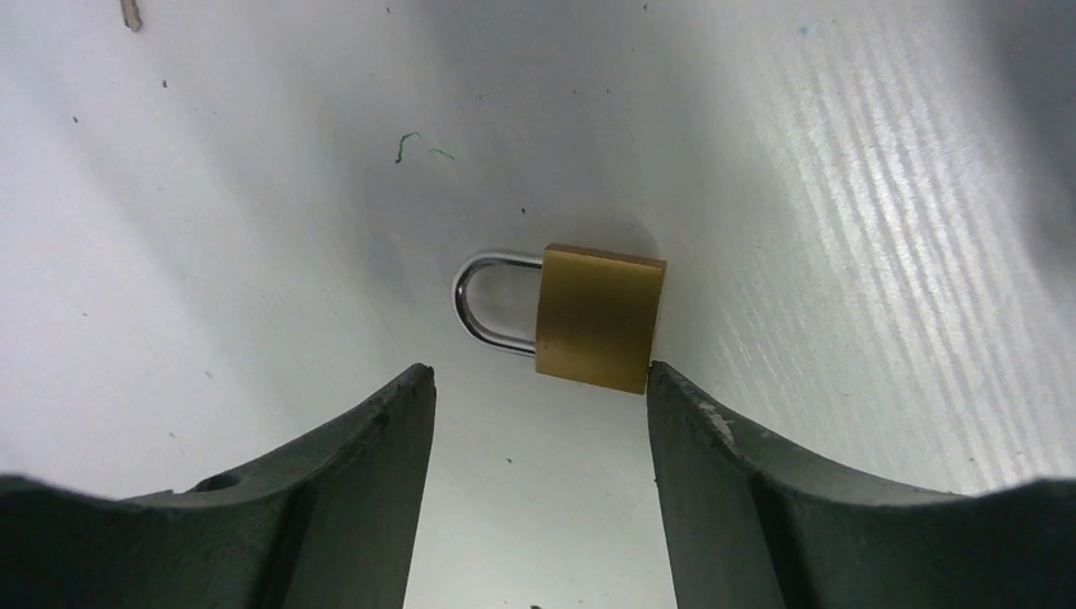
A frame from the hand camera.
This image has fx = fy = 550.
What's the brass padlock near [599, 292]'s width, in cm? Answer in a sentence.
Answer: I'd say 3.5 centimetres.
